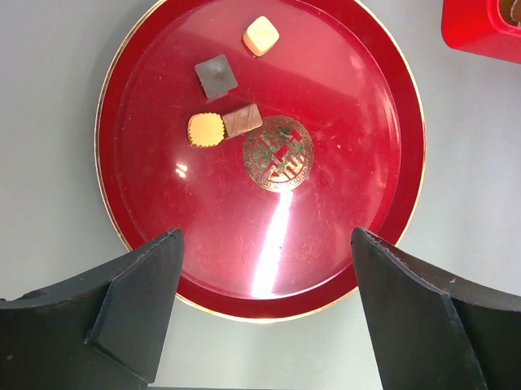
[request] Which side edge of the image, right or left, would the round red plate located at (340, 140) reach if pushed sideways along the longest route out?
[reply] left
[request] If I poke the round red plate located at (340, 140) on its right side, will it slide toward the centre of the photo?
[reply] yes
